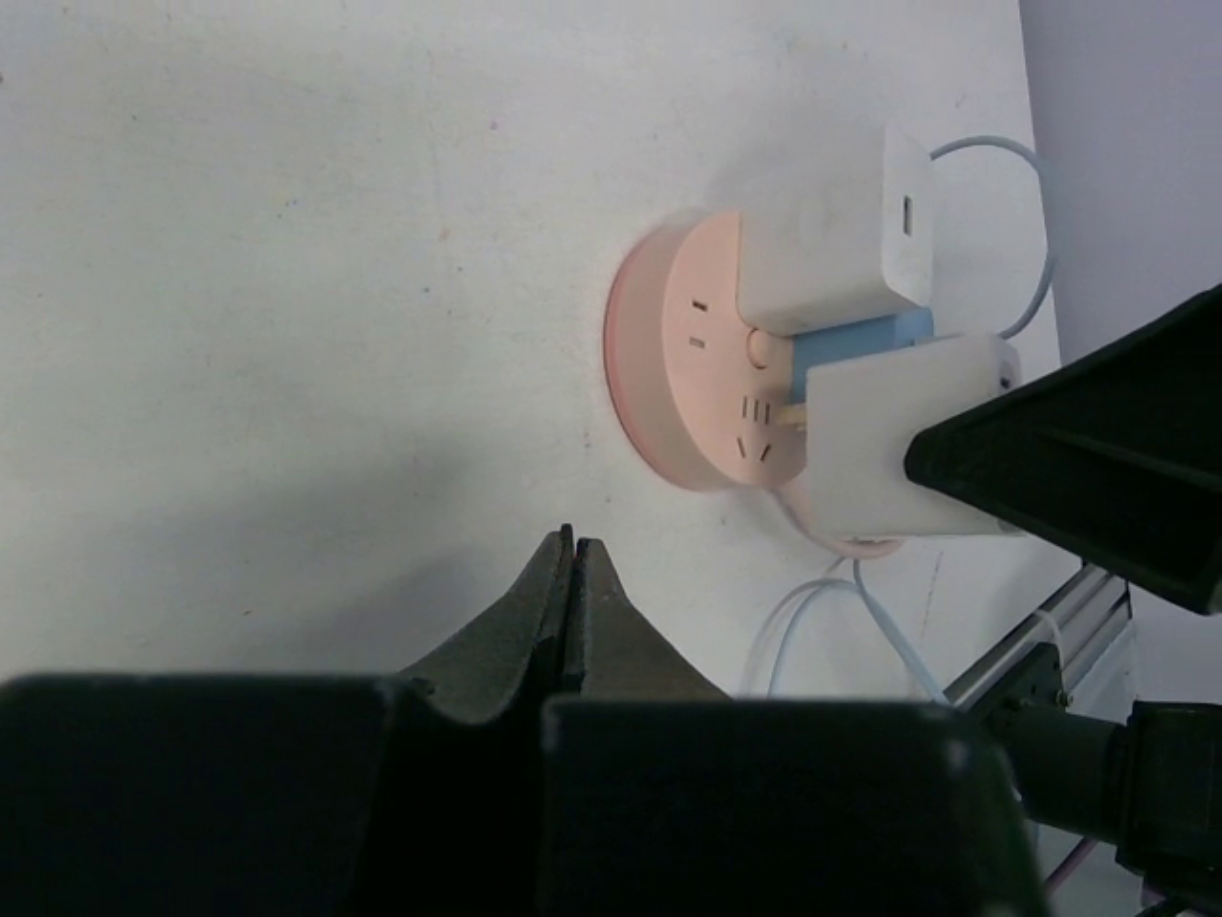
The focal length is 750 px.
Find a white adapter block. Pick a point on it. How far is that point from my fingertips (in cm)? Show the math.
Where the fingertips would meet: at (578, 552), depth ≈ 14.9 cm
White adapter block: at (837, 224), depth ≈ 23.0 cm
Ahead = object depth - fingertip depth = 23.0 - 14.9 = 8.1 cm
Right of the fingertips ≈ 7.7 cm
Down from the fingertips ≈ -9.2 cm
Distance = √(ahead² + right² + down²) = √(8.1² + 7.7² + (-9.2)²) = 14.5 cm
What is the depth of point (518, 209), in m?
0.237
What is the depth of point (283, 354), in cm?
18.8
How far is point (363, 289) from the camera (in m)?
0.202
